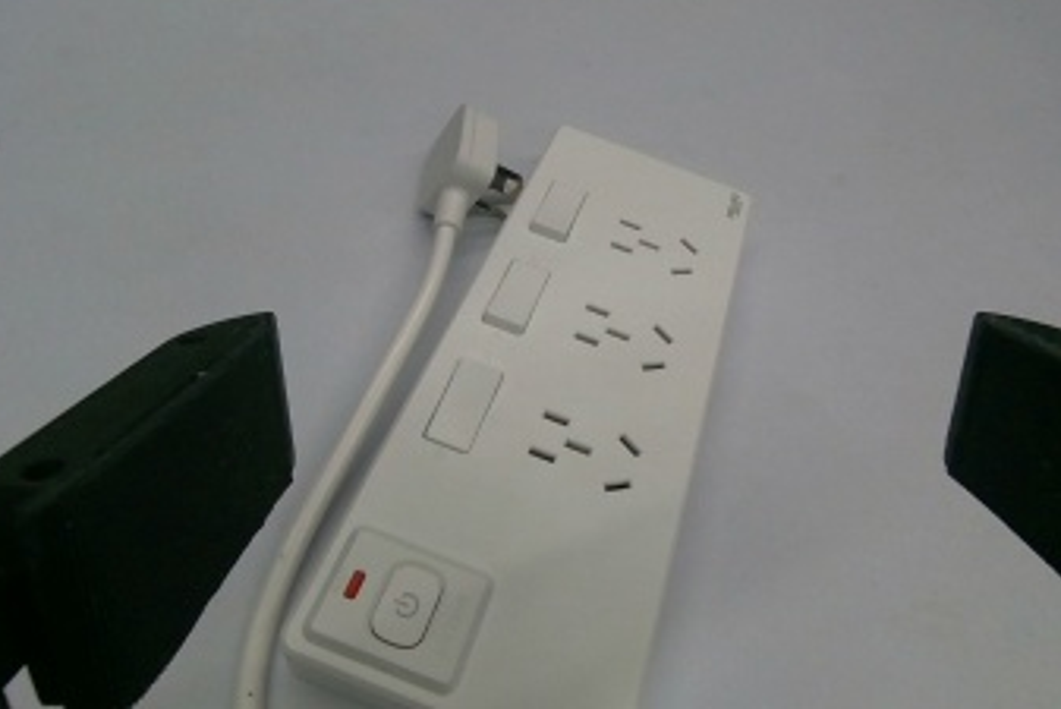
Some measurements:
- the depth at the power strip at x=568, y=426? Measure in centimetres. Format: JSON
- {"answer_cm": 20.0}
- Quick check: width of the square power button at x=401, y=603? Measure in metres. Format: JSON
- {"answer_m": 0.012}
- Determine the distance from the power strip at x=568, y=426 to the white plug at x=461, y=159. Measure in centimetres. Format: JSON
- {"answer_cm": 10.7}
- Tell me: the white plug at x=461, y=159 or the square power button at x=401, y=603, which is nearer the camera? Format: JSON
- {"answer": "square power button"}
